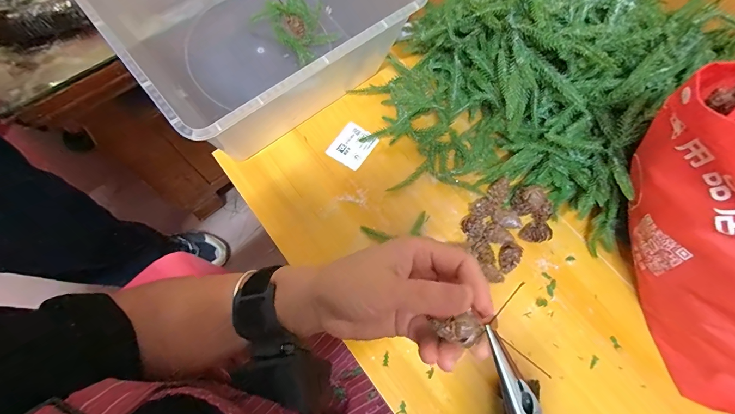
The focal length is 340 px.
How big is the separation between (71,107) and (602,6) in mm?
679

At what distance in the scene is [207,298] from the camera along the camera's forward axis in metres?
0.274

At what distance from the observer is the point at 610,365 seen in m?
0.363

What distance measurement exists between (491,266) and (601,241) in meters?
0.149

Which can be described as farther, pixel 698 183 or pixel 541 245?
pixel 541 245

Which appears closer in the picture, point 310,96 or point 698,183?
point 698,183

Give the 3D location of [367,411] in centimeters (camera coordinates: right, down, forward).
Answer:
(0.0, 23.7, 39.3)

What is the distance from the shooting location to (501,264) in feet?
1.271

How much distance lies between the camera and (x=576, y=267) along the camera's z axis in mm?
400

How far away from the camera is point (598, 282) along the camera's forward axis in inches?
15.58

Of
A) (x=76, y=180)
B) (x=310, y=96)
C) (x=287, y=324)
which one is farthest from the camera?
(x=76, y=180)

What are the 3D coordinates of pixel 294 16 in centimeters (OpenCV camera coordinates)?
(-10.0, -26.0, 46.3)

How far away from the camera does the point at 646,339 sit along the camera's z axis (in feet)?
1.244

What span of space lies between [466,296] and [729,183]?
247 millimetres

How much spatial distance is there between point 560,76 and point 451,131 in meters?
0.135

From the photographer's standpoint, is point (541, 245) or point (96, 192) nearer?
point (541, 245)

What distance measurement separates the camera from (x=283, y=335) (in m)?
0.239

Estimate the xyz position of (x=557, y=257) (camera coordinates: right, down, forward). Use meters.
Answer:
(0.225, 0.060, 0.402)

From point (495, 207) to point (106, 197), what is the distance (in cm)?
73.9

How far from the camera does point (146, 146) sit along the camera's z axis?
2.124 feet

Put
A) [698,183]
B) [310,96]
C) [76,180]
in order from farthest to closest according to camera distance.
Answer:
[76,180], [310,96], [698,183]

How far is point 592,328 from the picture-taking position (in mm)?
378

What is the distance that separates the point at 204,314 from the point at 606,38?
18.06 inches
